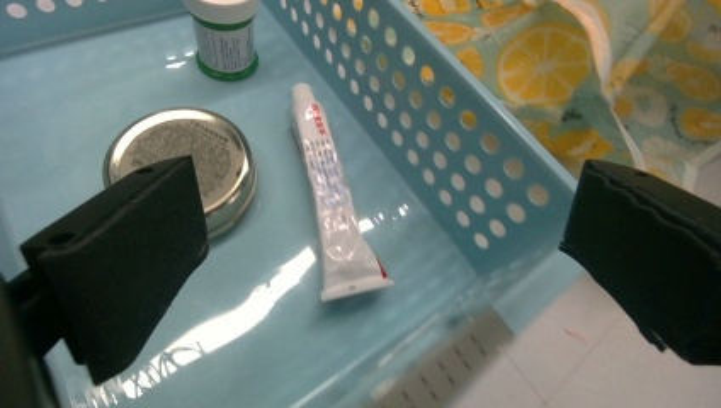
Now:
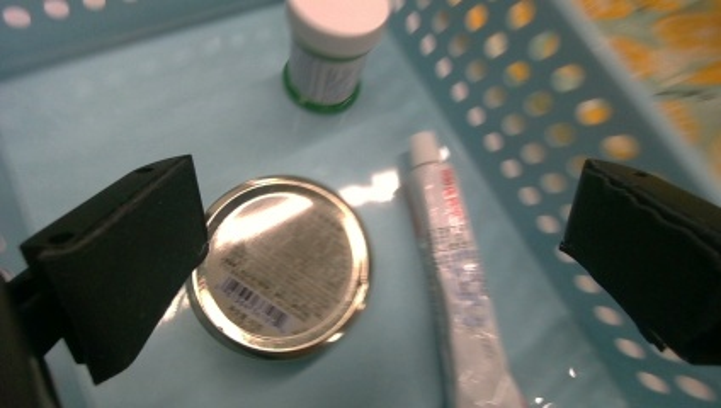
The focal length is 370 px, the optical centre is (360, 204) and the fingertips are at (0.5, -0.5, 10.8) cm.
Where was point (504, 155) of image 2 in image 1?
[362, 93]
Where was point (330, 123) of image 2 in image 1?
[235, 87]
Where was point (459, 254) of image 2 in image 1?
[325, 159]
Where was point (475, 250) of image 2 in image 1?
[336, 155]
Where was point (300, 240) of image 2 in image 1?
[194, 147]
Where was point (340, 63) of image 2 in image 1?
[228, 31]
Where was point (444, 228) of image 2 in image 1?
[313, 143]
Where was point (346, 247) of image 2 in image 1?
[230, 151]
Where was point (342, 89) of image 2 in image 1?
[237, 57]
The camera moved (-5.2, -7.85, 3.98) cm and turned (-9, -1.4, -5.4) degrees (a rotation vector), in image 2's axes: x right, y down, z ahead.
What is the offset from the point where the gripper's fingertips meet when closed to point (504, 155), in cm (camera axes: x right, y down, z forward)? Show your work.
Same point in image 1: (362, 93)
Lens distortion: small
Without the rotation = (362, 93) rotated by (9, 1.4, 5.4) degrees = (385, 27)
Disparity in y = 27 - 155 = -128 px
Pixels from centre = 27 - 204 = -177 px
Depth = (focal length * move down - pixels from centre * move ahead) / disparity = (370 * (-7.85) - (-177) * 3.98) / (-128) = (-2904.5 - (-704.46)) / (-128) = -2200.04 / (-128) = 17.2 cm
Right of the camera = (x - centre x) * depth / focal length = (504 - 360) * 17.2 / 370 = 6.7 cm
Down from the camera = (y - centre y) * depth / focal length = (155 - 204) * 17.2 / 370 = -2.3 cm
From the fingertips = (right, down, depth) - fingertips = (6.7, -2.3, 17.2) - (0.5, -0.5, 10.8) = (6.2, -1.8, 6.4) cm
Between the fingers? no
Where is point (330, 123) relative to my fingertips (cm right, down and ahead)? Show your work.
Same point in image 1: (235, 87)
Lens distortion: small
Without the rotation = (235, 87) rotated by (9, 1.4, 5.4) degrees = (252, 9)
Disparity in y = 9 - 123 = -114 px
Pixels from centre = 9 - 204 = -195 px
Depth = (focal length * move down - pixels from centre * move ahead) / disparity = (370 * (-7.85) - (-195) * 3.98) / (-114) = (-2904.5 - (-776.1)) / (-114) = -2128.4 / (-114) = 18.7 cm
Right of the camera = (x - centre x) * depth / focal length = (330 - 360) * 18.7 / 370 = -1.5 cm
Down from the camera = (y - centre y) * depth / focal length = (123 - 204) * 18.7 / 370 = -4.1 cm
From the fingertips = (right, down, depth) - fingertips = (-1.5, -4.1, 18.7) - (0.5, -0.5, 10.8) = (-2.0, -3.6, 7.9) cm
Between the fingers? no
